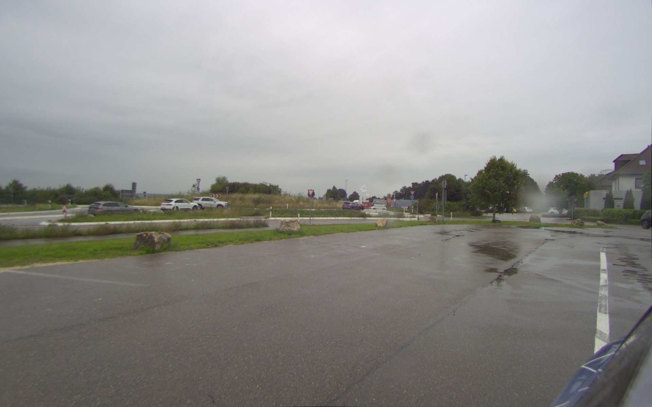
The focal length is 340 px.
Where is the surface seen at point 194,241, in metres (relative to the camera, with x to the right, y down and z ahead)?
(-3.79, 1.19, 10.01)

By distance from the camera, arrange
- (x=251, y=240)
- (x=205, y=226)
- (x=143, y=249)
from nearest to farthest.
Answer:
(x=143, y=249) → (x=251, y=240) → (x=205, y=226)

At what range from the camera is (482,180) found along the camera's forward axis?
95.2 feet

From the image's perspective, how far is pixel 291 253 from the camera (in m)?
8.45

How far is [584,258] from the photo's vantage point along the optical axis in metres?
8.70

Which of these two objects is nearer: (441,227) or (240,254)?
(240,254)

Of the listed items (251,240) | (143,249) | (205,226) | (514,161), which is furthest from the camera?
(514,161)

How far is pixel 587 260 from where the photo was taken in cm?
841

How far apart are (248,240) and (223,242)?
2.60ft

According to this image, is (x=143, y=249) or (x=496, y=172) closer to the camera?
(x=143, y=249)

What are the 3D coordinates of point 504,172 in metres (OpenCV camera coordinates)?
(15.16, -2.16, 27.90)

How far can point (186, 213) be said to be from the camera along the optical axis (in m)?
35.6

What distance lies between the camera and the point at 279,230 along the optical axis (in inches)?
503

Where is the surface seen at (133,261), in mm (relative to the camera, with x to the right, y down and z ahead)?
(-3869, 1227, 6946)

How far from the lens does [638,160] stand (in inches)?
2030

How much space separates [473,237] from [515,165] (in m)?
18.2

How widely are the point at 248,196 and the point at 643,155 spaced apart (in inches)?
2515

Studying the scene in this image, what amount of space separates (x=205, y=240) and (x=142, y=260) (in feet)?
9.97

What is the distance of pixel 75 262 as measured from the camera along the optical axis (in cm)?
669

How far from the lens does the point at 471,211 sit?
53712 millimetres

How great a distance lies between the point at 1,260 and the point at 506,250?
39.8ft

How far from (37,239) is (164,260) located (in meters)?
14.7

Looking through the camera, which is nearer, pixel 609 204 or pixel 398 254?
pixel 398 254
